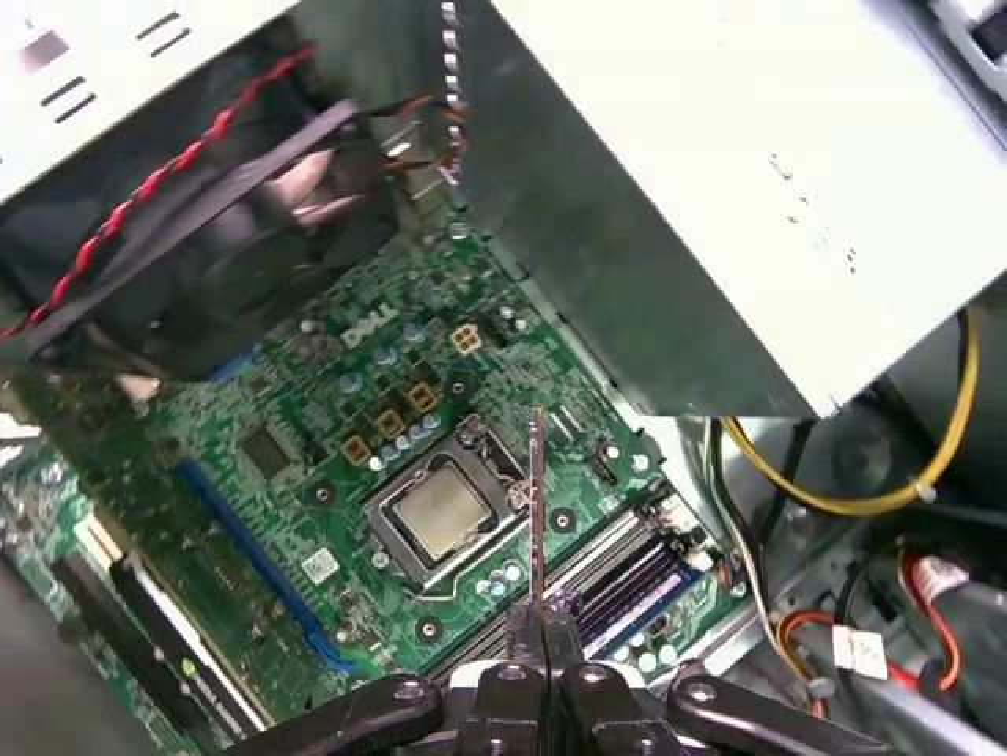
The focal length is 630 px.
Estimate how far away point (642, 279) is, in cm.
17.7
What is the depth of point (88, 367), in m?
0.156
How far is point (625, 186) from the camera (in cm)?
14.7
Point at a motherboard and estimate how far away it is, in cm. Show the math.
Position in the image: (302, 520)
Edges: (87, 623), (619, 416)
Size in pixels = √((619 − 87)² + (623 − 416)²) = 571 px
Actual size ≈ 24.4 cm
Depth = focal length × actual size ÷ size in pixels = 630 × 24.4 ÷ 571 = 26.9 cm
